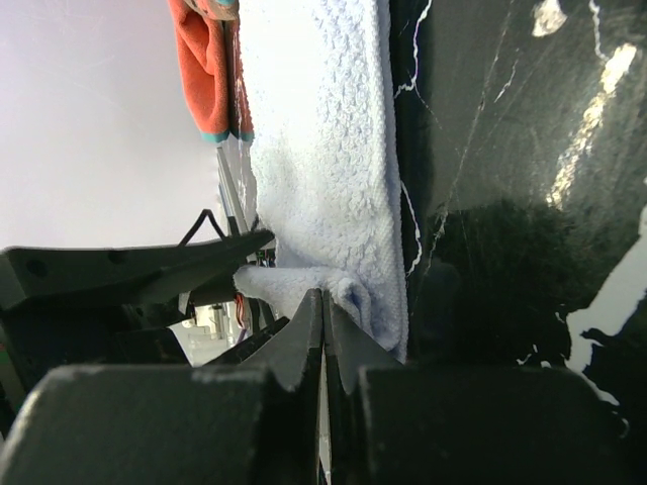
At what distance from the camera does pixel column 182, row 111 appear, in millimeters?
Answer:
I'd say 646 millimeters.
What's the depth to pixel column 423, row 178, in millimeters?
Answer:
About 105 millimeters from the camera.
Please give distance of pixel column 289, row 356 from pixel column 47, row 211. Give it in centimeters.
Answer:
I get 75.1 centimeters.
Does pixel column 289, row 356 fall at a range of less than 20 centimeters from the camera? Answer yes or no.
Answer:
yes
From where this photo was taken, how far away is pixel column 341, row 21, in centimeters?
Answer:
The camera is 12.3 centimeters from pixel column 341, row 21.
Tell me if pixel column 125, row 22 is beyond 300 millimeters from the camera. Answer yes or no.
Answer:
yes
